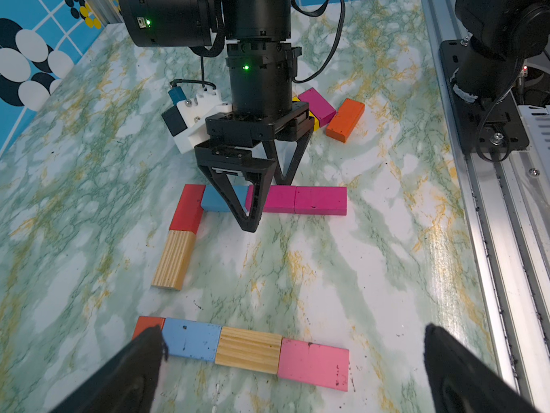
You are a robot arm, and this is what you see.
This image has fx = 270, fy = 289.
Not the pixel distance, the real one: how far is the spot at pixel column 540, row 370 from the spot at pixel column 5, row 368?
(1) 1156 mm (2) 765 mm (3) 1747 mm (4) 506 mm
(4) 506 mm
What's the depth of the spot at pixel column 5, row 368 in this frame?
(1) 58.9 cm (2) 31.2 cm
(2) 31.2 cm
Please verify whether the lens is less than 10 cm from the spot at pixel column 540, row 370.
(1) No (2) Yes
(1) No
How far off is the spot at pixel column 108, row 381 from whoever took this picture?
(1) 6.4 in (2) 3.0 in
(2) 3.0 in
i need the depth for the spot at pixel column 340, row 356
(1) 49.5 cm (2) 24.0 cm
(2) 24.0 cm
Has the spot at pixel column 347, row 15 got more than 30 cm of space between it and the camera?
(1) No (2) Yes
(2) Yes
